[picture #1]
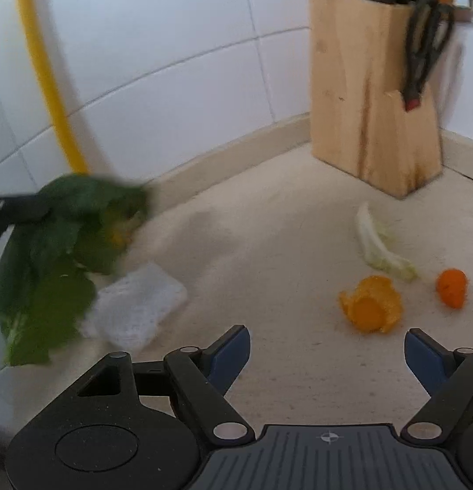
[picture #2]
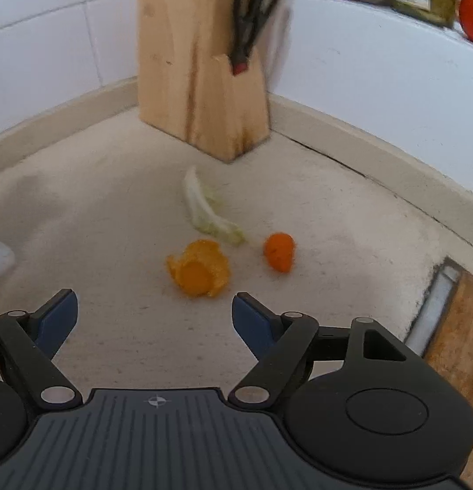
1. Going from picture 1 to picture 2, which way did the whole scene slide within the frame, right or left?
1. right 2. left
2
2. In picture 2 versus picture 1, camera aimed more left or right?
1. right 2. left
1
